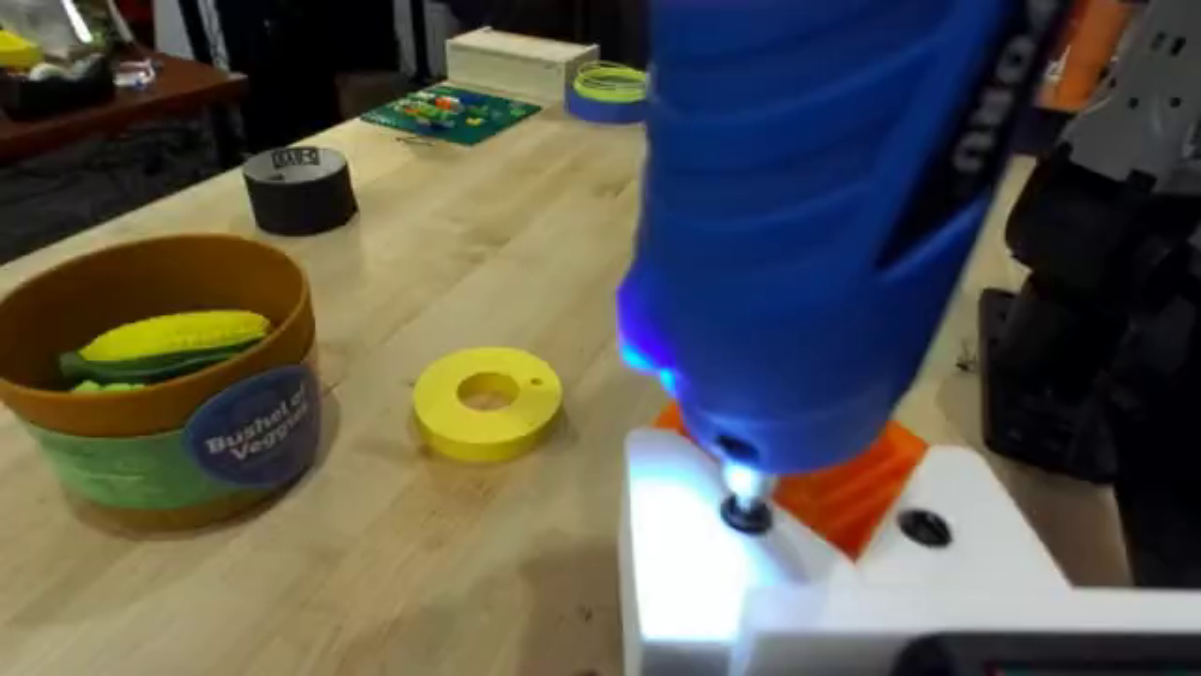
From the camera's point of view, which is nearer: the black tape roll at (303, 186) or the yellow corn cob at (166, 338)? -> The yellow corn cob.
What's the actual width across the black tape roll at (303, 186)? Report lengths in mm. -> 85 millimeters.
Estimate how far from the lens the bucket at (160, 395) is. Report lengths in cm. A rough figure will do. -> 28 centimeters.
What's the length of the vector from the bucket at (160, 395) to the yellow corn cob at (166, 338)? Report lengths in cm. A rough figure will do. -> 8 centimeters.
